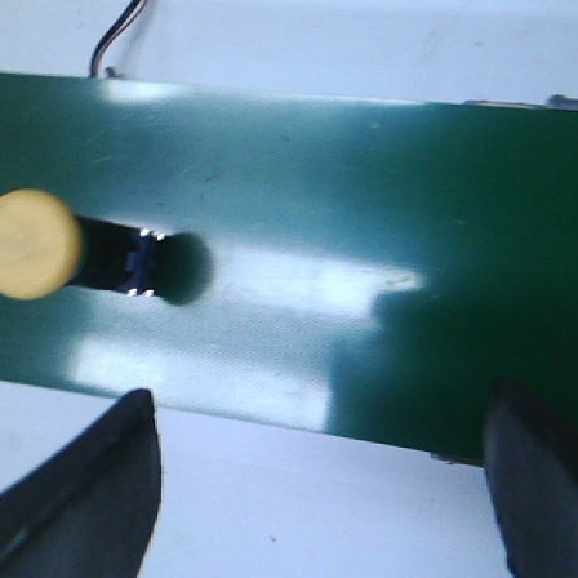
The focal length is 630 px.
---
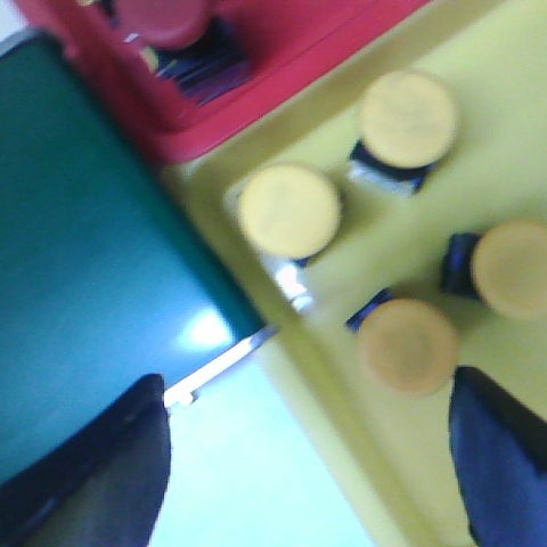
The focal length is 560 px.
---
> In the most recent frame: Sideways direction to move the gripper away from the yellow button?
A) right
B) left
B
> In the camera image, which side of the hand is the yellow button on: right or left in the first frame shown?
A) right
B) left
B
